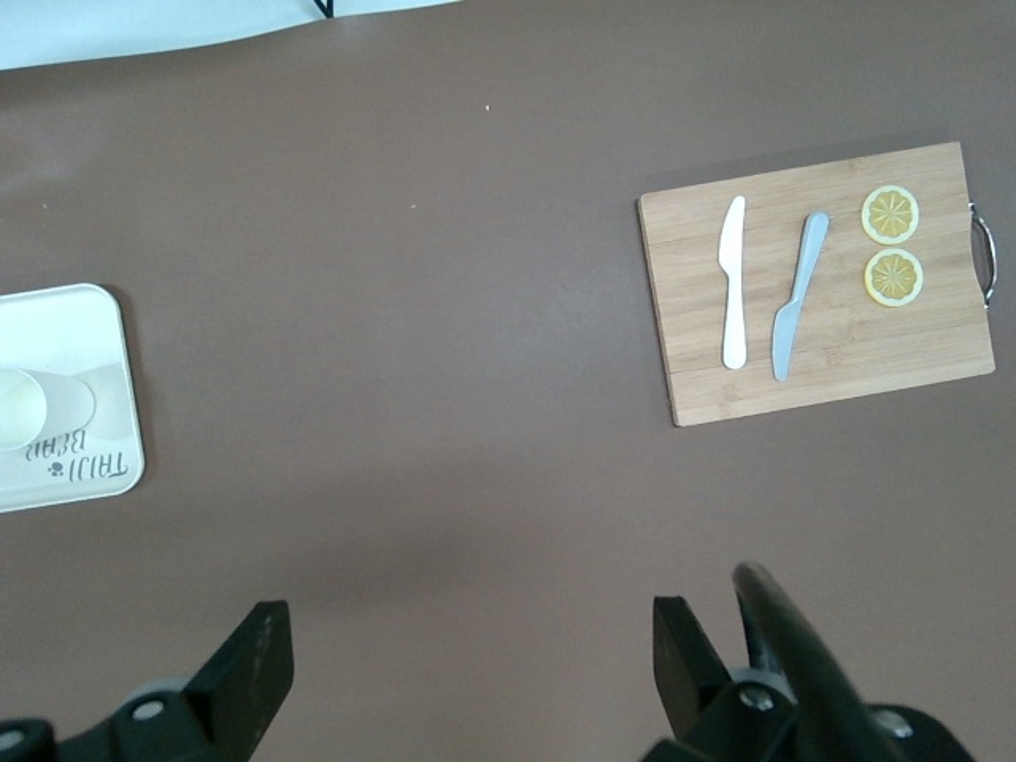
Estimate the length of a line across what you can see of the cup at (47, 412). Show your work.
True size ≈ 6.1 cm
Edge pixels: (47, 373), (47, 437)
Size in the image = 437 − 373 = 64 px
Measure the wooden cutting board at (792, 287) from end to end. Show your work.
True size ≈ 32.8 cm
Edge pixels: (655, 311), (972, 257)
Size in the image = √((972 − 655)² + (311 − 257)²) = 322 px
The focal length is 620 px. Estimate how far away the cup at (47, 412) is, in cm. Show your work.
Distance = focal length × true size / size in the image = 620 × 6.1 / 64 = 59.1 cm
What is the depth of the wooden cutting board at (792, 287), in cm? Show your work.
Distance = focal length × true size / size in the image = 620 × 32.8 / 322 = 63.2 cm
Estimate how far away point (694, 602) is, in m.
0.64
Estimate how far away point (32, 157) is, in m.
0.63
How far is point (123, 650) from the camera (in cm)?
64.0
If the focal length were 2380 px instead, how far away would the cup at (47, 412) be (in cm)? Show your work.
Distance = focal length × true size / size in the image = 2380 × 6.1 / 64 = 226.8 cm
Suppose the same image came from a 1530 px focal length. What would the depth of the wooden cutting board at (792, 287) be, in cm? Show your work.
Distance = focal length × true size / size in the image = 1530 × 32.8 / 322 = 155.9 cm
